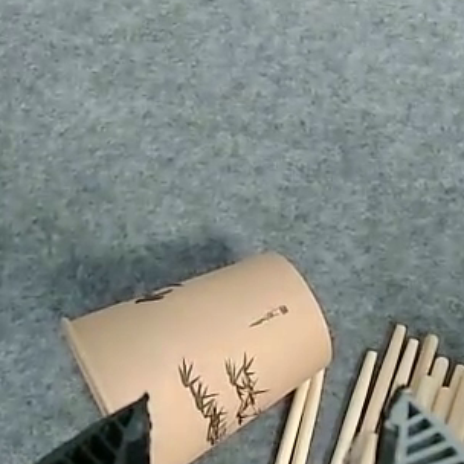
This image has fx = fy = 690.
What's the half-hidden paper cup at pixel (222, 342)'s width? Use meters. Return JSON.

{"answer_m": 0.058}

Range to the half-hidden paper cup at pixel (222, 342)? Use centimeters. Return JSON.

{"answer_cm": 24.4}

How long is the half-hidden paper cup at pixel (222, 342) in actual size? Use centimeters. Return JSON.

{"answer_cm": 8.9}

